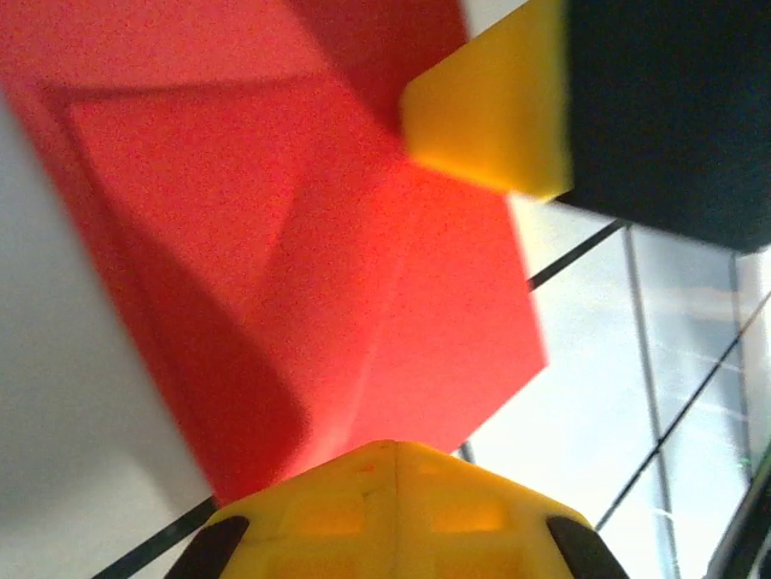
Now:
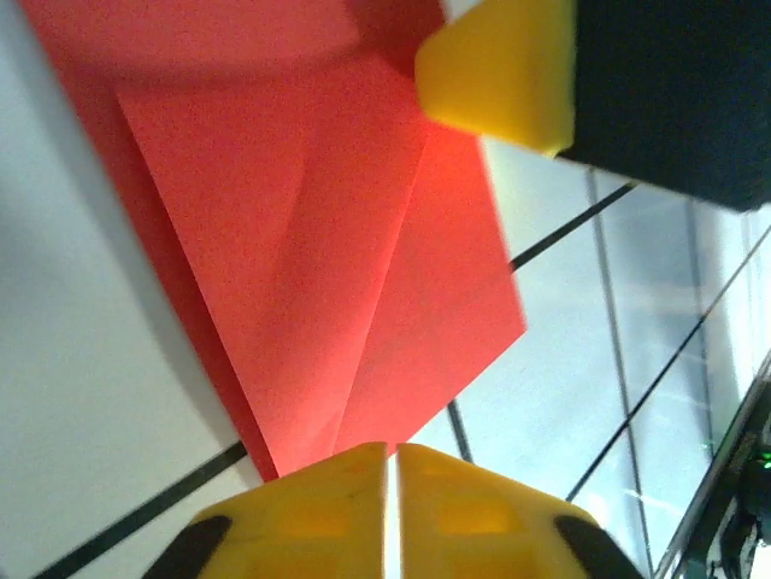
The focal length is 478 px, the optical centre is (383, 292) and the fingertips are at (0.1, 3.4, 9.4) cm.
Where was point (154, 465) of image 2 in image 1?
[103, 533]
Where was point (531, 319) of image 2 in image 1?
[553, 346]
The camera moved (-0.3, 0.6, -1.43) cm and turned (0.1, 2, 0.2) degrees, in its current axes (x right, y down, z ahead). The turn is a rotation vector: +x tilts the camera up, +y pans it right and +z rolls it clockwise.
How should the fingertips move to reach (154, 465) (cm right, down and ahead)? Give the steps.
In image 1: (103, 533)
Lens distortion: small
With the camera's turn undone = (103, 533) rotated by (-0.1, -2, -0.2) degrees = (81, 540)
Shift in y = 540 - 465 = 75 px
Pixels from centre = 540 - 292 = 248 px
Depth = (focal length * move down - pixels from centre * move ahead) / shift = (478 * 0.6 - 248 * (-1.43)) / 75 = (286.8 - (-354.64)) / 75 = 641.44 / 75 = 8.6 cm
Right of the camera = (x - centre x) * depth / focal length = (154 - 383) * 8.6 / 478 = -4.1 cm
Down from the camera = (y - centre y) * depth / focal length = (465 - 292) * 8.6 / 478 = 3.1 cm
Offset = (right, down, depth) - fingertips = (-4.1, 3.1, 8.6) - (0.1, 3.4, 9.4) = (-4.2, -0.3, -0.8) cm
Between the fingers? maybe
